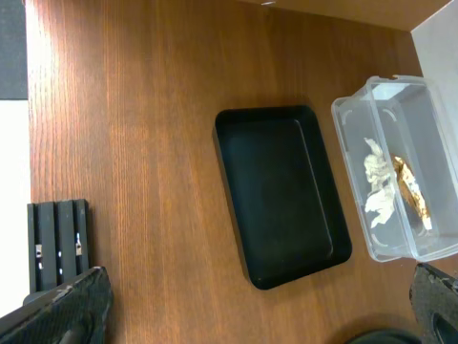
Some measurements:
- Give me a length estimate for the black tray at pixel (x=294, y=238). Round it.
- 28cm
- the depth at the black tray at pixel (x=294, y=238)? Round it.
- 52cm
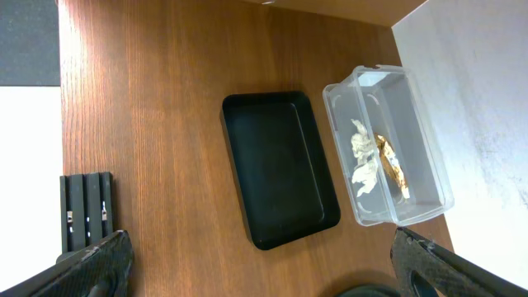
- the depth at the black tray at pixel (x=283, y=178)? Round it.
- 52cm
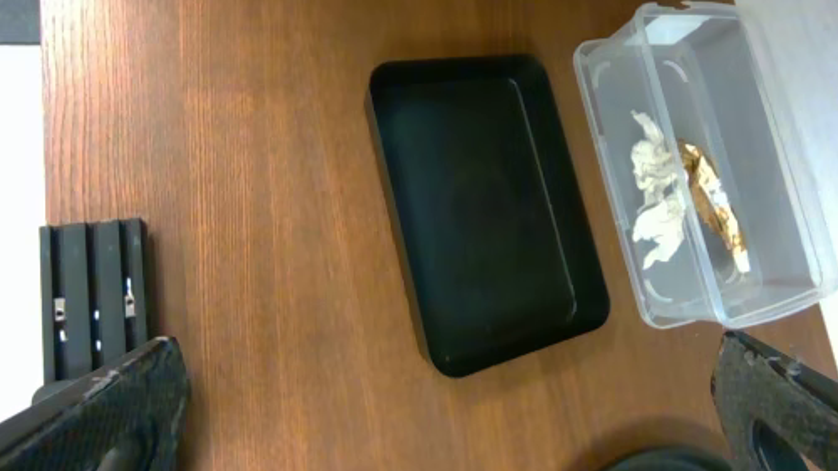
- the depth at the black tray at pixel (x=493, y=235)? Round it.
- 52cm
